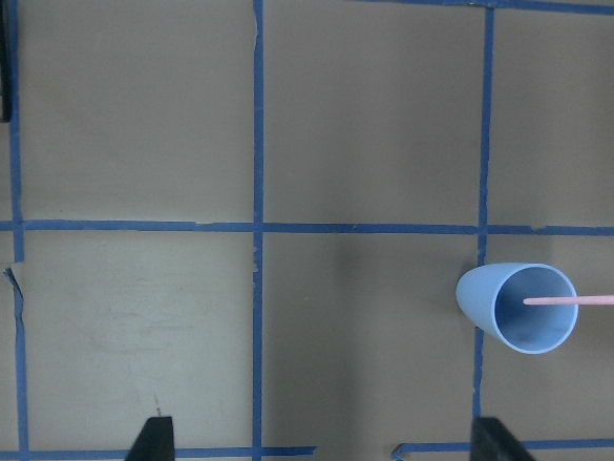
Input: How far into the scene is the cup seen at (491, 291), counting from the camera? A rough figure will do.
Output: 435 mm.
Input: On which side, left or right, of the fingers is the cup seen at (491, 291)?
Output: Right.
